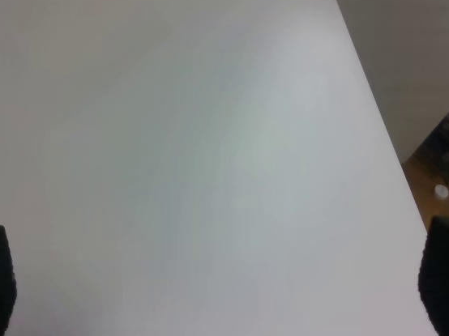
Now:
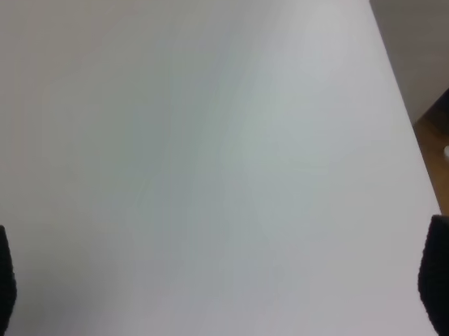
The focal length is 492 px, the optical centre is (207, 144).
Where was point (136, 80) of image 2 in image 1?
[133, 109]
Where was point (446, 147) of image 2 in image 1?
[437, 186]
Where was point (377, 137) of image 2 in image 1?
[362, 160]
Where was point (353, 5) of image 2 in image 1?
[336, 41]
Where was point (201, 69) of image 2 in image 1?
[194, 99]
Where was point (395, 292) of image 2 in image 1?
[385, 306]
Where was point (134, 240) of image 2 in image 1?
[131, 257]
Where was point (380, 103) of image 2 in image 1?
[364, 129]
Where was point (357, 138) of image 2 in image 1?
[344, 161]
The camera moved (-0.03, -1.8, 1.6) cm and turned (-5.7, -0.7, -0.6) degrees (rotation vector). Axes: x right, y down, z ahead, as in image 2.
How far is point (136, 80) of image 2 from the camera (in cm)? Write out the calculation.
In image 1: (133, 109)
Lens distortion: small
Without the rotation = (133, 109) rotated by (5.7, 0.7, 0.6) degrees = (139, 59)
Parallax in y = 59 − 80 = -21 px
Pixels from centre = 59 − 144 = -85 px
Depth = (focal length × move down − pixels from centre × move ahead) / parallax = (492 × (-1.8) − (-85) × 1.6) / (-21) = (-885.6 − (-136)) / (-21) = -749.6 / (-21) = 35.7 cm
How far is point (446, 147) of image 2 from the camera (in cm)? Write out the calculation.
In image 1: (437, 186)
Lens distortion: small
Without the rotation = (437, 186) rotated by (5.7, 0.7, 0.6) degrees = (443, 139)
Parallax in y = 139 − 147 = -8 px, too small to triangulate
Depth by eye ≈ 117.8 cm
